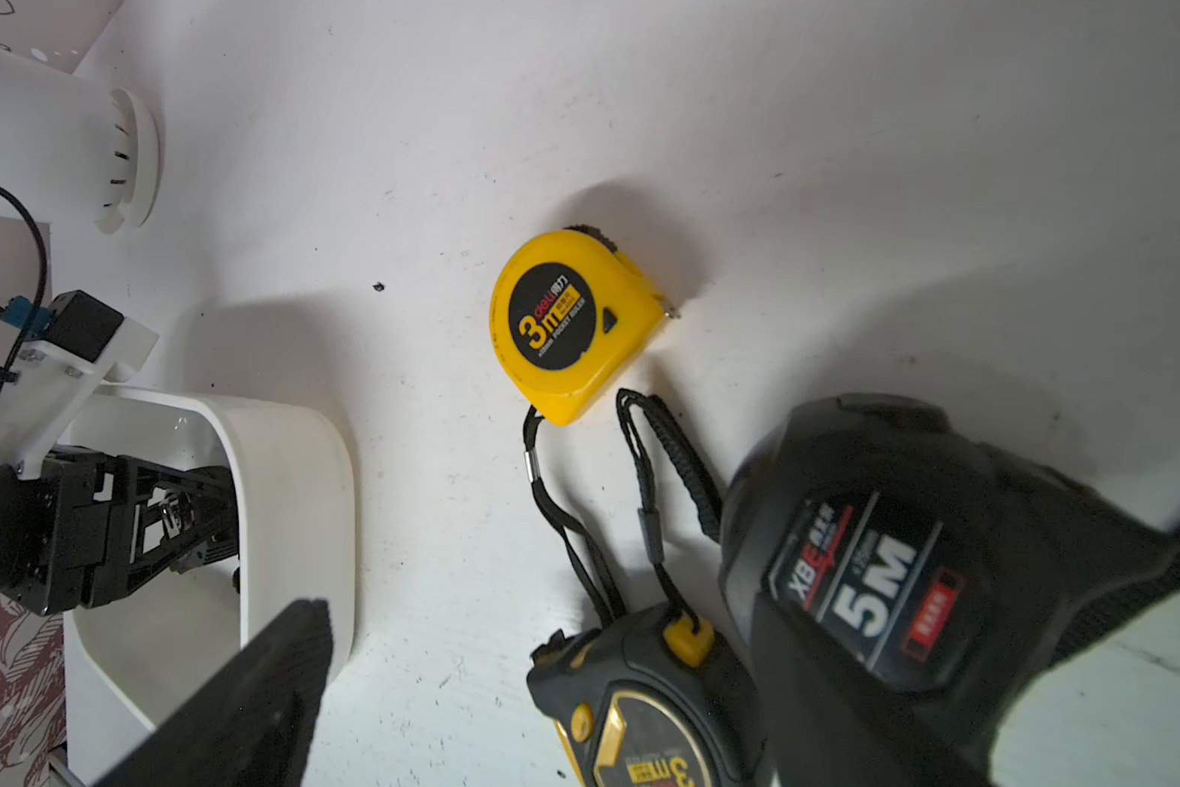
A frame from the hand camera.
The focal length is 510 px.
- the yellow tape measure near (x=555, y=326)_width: 6 cm
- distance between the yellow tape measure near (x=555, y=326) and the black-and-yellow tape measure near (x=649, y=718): 11 cm
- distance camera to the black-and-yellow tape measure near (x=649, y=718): 15 cm
